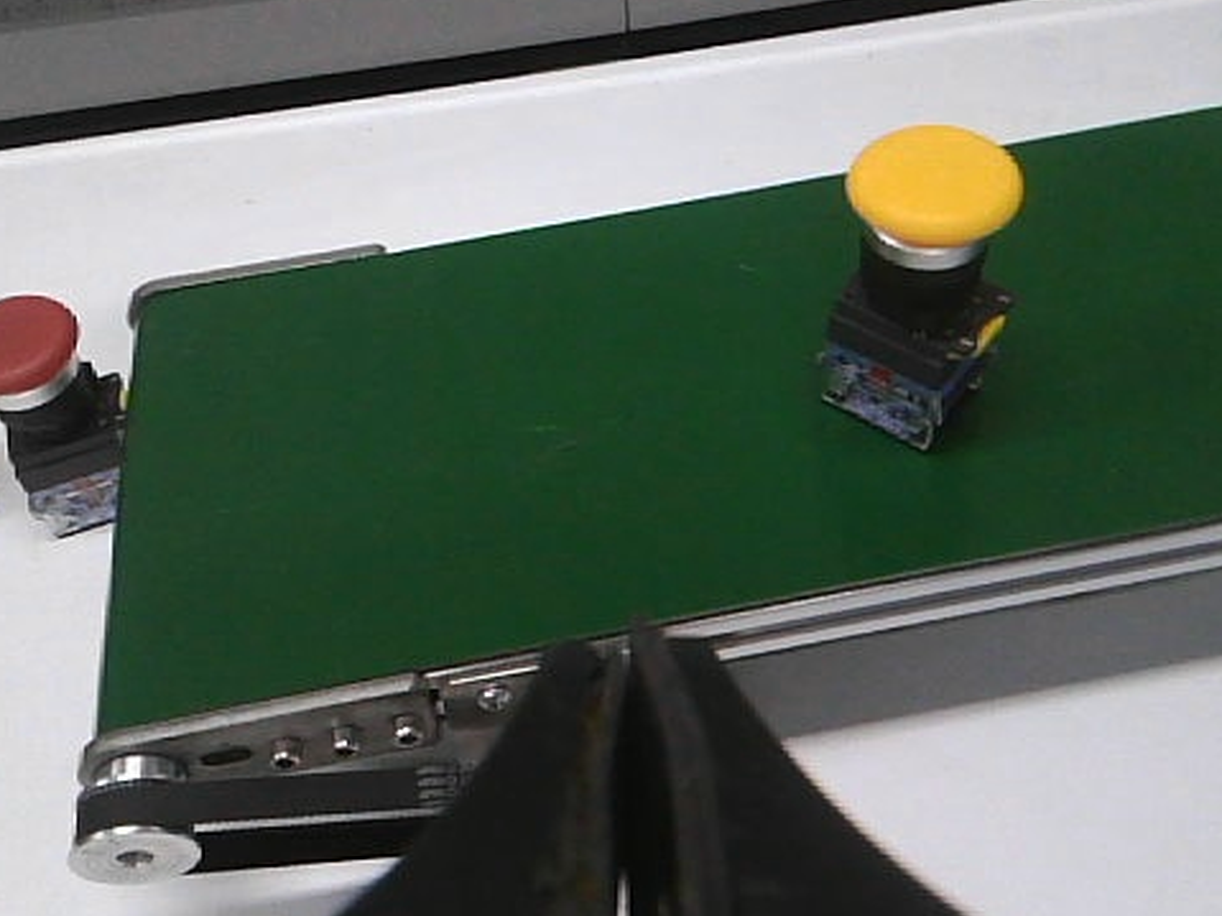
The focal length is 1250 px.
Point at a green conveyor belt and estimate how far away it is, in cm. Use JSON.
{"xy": [460, 452], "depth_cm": 33.8}
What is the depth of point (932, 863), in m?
0.33
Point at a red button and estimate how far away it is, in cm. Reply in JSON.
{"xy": [14, 345], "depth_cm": 36.7}
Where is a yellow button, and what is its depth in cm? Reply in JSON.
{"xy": [927, 184], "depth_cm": 27.2}
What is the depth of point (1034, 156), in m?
0.40
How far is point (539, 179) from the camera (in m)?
0.52
